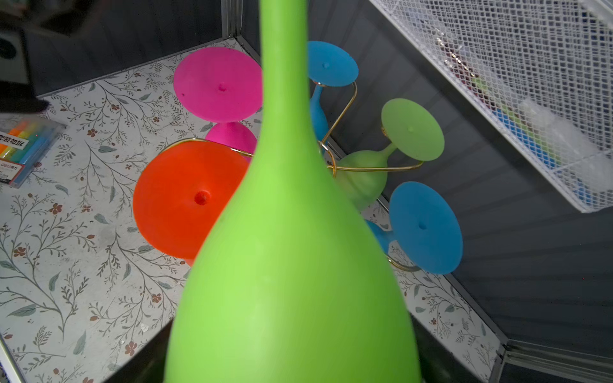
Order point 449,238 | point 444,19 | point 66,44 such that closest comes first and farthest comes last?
point 449,238 < point 444,19 < point 66,44

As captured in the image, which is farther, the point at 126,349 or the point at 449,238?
the point at 126,349

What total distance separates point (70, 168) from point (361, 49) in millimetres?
648

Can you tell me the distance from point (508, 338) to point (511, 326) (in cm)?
5.0

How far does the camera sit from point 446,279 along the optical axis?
583 mm

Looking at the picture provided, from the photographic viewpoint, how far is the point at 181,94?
0.170 m

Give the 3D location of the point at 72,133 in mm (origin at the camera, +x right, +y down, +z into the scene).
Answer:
(-476, -108, 460)

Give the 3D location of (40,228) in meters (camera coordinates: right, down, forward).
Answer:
(-0.458, 0.070, 0.385)

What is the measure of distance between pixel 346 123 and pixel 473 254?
44.3 cm

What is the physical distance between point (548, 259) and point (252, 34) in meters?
0.909

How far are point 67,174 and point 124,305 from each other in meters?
0.272

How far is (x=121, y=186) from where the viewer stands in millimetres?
446

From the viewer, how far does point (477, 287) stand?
56.7 cm

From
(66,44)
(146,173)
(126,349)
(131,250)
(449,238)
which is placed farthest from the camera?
(66,44)

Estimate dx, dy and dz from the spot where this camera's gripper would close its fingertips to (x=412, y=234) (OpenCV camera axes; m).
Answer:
(0.101, -0.013, 0.088)

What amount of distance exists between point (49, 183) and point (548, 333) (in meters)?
1.101

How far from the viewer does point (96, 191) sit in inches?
16.97

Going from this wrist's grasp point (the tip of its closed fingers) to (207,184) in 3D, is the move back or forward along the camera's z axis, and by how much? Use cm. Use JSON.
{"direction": "forward", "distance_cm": 5.3}

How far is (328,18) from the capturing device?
486 millimetres

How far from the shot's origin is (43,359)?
1.074ft

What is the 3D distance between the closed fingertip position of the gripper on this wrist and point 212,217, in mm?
77

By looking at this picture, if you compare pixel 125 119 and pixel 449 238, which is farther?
pixel 125 119

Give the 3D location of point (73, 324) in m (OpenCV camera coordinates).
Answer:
(-0.361, 0.211, 0.350)

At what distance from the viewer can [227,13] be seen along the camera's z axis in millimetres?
678

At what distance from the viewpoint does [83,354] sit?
34.0 centimetres

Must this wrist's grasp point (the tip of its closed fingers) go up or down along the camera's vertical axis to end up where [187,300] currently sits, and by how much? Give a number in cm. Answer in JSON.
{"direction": "up", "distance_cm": 2.2}

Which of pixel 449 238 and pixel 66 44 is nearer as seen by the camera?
pixel 449 238
